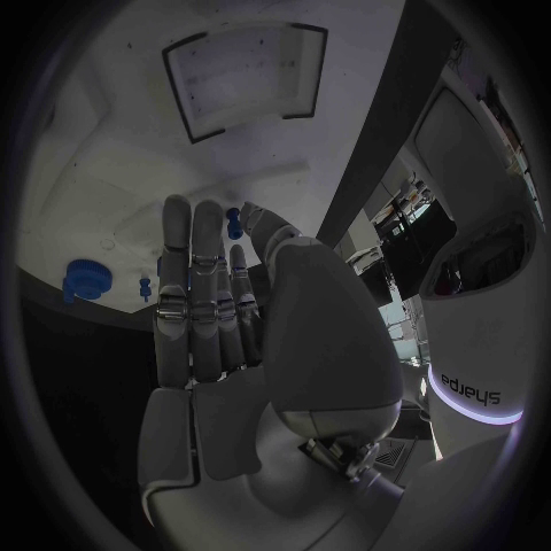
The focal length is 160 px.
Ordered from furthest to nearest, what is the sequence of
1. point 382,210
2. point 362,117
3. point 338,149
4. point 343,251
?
point 343,251, point 382,210, point 338,149, point 362,117

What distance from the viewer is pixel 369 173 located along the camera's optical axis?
0.519 ft

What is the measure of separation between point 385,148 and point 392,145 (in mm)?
11

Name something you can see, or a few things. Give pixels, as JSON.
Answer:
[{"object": "board", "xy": [103, 207]}]

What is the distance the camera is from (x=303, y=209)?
0.172 meters

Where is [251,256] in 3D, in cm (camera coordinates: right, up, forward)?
(-2.9, 2.2, 22.4)

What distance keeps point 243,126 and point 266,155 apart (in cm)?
2.7

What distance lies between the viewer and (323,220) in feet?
0.726

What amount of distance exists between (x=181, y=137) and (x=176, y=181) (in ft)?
0.094

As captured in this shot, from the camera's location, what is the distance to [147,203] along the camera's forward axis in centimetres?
8.8

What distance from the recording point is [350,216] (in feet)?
0.794

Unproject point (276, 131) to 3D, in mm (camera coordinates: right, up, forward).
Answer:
(3, 78, 87)

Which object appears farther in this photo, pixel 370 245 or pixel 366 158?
pixel 370 245

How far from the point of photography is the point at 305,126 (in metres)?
0.089

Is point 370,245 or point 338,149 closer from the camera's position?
point 338,149

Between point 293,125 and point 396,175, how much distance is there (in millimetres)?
1001

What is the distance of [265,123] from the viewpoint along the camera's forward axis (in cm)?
8.0

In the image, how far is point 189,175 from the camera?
0.293 feet
